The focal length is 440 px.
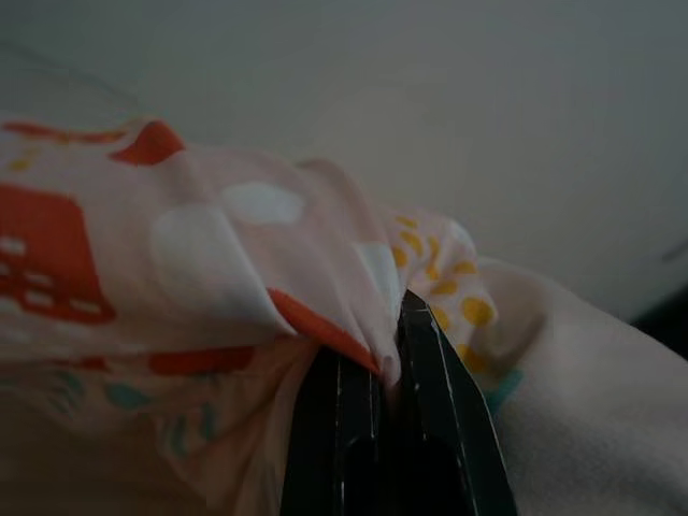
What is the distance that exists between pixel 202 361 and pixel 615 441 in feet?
0.263

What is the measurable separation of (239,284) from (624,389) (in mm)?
81

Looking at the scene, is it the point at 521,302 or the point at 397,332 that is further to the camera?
the point at 521,302

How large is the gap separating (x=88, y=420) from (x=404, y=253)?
3.76 inches

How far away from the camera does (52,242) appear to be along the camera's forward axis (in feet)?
0.253

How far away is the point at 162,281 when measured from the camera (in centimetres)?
7.4

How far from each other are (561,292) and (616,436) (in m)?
0.055

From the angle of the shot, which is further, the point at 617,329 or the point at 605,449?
the point at 617,329

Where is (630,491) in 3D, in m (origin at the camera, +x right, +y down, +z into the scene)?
(0.047, 0.039, 0.073)

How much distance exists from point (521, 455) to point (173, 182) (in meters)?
0.085

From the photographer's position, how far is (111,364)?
0.093m

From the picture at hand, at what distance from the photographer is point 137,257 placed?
0.246ft

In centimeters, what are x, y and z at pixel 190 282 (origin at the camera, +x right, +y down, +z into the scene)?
(-2.6, 0.4, 7.3)

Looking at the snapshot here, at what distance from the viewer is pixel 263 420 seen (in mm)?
92

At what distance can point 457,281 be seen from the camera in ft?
0.425

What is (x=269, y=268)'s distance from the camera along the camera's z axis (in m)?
0.077

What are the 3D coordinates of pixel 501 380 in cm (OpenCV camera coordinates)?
(3.5, 2.8, 10.0)

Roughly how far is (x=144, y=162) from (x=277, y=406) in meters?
0.057

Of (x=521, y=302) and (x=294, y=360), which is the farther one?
(x=521, y=302)

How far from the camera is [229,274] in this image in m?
0.073

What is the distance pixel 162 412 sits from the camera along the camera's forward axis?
0.110 meters
